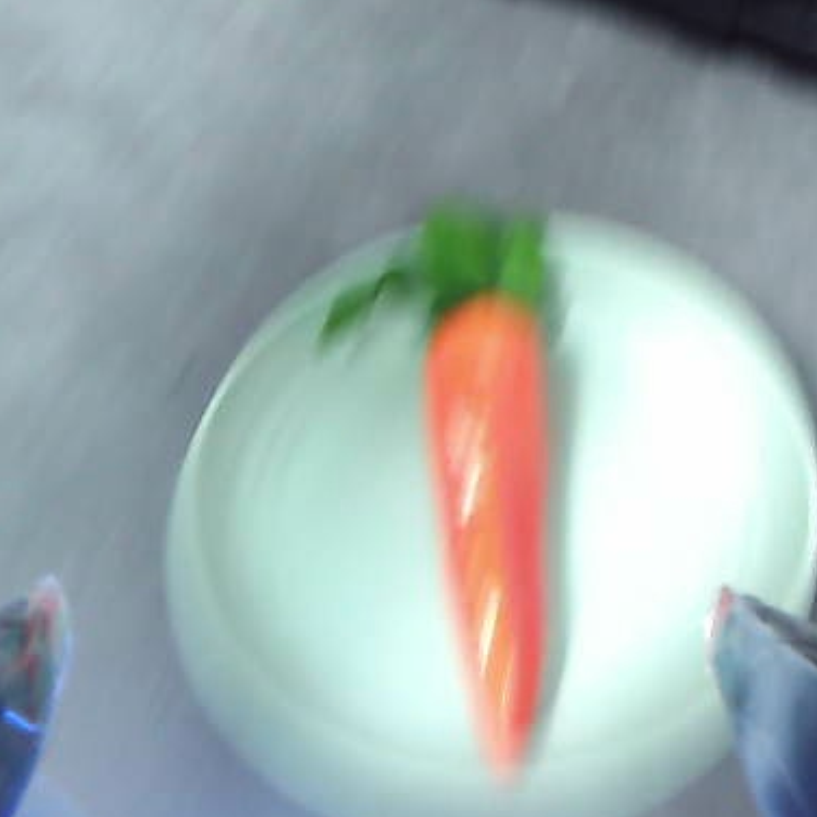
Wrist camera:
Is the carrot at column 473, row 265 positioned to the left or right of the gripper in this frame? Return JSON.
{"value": "right"}
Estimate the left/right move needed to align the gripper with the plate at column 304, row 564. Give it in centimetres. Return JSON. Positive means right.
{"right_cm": -2.9}
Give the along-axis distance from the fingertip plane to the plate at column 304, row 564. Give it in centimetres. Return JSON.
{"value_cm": 17.5}
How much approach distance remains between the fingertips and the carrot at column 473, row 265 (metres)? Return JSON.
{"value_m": 0.215}
